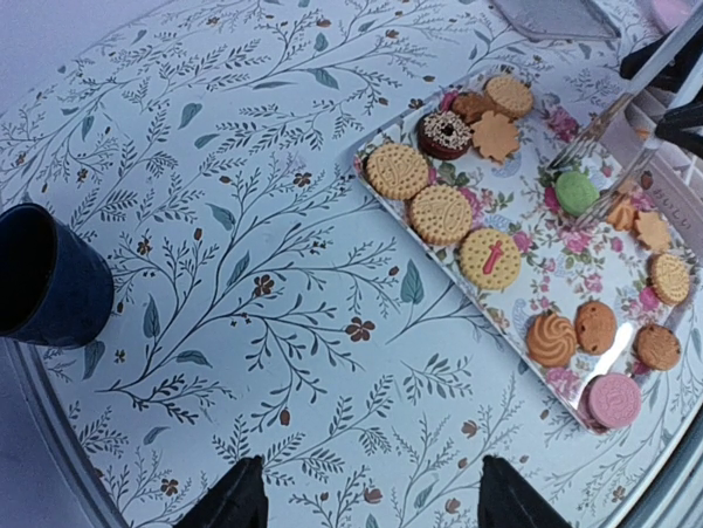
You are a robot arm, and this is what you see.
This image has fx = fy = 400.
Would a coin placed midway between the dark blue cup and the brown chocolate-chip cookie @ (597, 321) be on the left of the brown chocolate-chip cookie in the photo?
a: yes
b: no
a

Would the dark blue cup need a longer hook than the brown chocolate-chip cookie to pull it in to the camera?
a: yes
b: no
b

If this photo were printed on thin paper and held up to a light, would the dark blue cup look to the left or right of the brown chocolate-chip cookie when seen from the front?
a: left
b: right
a

